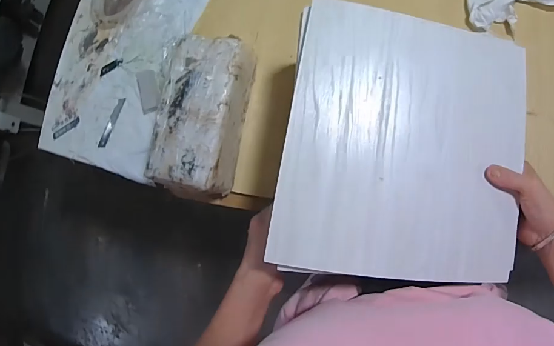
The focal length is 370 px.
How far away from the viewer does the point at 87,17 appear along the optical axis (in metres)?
0.677

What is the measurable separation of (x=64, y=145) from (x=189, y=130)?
362 millimetres

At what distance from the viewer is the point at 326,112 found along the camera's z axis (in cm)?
36.3

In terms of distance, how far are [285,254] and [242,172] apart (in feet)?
0.732

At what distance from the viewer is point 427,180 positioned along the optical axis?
360 millimetres

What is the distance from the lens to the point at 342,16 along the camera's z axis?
36.6 cm

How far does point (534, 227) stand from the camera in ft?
1.130

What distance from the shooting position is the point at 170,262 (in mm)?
1514

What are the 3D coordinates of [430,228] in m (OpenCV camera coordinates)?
(0.155, 0.061, 0.359)

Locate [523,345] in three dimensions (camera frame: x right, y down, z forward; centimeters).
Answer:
(17.6, 14.0, 21.4)

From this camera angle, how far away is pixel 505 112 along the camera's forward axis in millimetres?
359

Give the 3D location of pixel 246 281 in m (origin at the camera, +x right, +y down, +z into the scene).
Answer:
(-0.035, 0.122, 0.405)

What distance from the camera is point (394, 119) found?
0.362 meters

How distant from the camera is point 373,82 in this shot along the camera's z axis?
14.35 inches

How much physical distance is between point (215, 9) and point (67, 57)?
0.349 m
